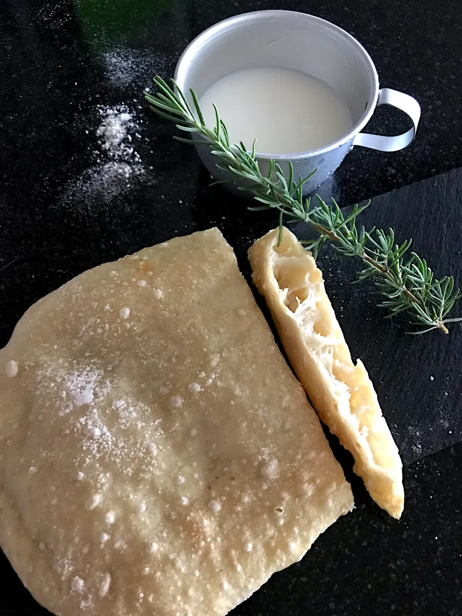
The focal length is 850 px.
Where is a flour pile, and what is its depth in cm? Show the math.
Location: (109, 158)
Edge pixels: (94, 199), (128, 108)
Apparent span = √((128 − 94)² + (199 − 108)²) = 97 px
Actual span ≈ 5.2 cm
Depth = focal length × actual span / apparent span = 850 × 5.2 / 97 = 45.6 cm
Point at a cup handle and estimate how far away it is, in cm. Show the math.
Location: (396, 139)
Edge pixels: (376, 149), (409, 96)
Apparent span = √((409 − 376)² + (149 − 96)²) = 62 px
Actual span ≈ 2.9 cm
Depth = focal length × actual span / apparent span = 850 × 2.9 / 62 = 39.8 cm
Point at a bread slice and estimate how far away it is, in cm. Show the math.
Location: (327, 363)
Edge pixels: (266, 235), (399, 516)
Apparent span = √((399 − 266)² + (516 − 235)²) = 311 px
Actual span ≈ 13.4 cm
Depth = focal length × actual span / apparent span = 850 × 13.4 / 311 = 36.6 cm
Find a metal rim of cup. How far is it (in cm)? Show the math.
Location: (281, 13)
Edge pixels: (200, 34), (372, 113)
Apparent span = √((372 − 200)² + (113 − 34)²) = 189 px
Actual span ≈ 8.7 cm
Depth = focal length × actual span / apparent span = 850 × 8.7 / 189 = 39.1 cm
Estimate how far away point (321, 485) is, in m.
0.346
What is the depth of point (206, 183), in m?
0.444
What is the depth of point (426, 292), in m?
0.393
